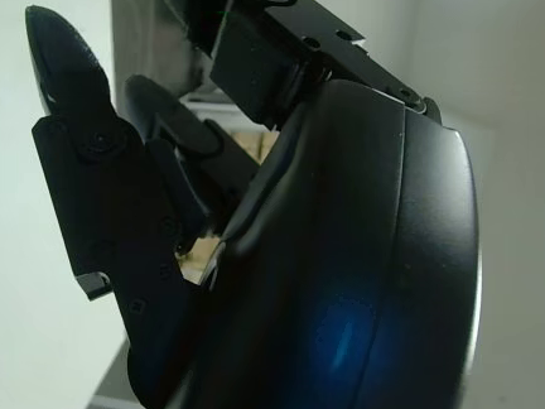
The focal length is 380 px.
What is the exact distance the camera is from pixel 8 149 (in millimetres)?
333

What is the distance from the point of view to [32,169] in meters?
0.38

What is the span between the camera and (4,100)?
1.037ft

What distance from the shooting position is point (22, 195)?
36.6 cm

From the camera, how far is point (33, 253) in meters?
0.40

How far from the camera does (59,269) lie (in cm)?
46.6

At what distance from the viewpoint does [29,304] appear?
40.9cm

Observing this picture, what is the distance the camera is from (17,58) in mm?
323

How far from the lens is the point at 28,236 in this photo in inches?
15.30
